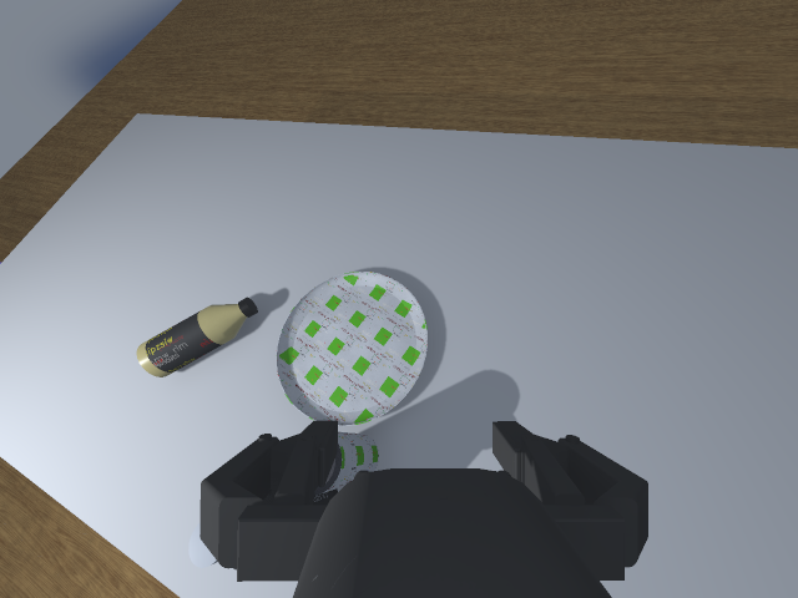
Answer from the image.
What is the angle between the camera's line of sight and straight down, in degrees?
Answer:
28°
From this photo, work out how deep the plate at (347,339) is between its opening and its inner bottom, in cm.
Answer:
1.5cm
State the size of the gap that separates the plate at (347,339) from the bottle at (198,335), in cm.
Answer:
5.2cm
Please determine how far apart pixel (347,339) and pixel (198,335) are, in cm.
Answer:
22.2cm
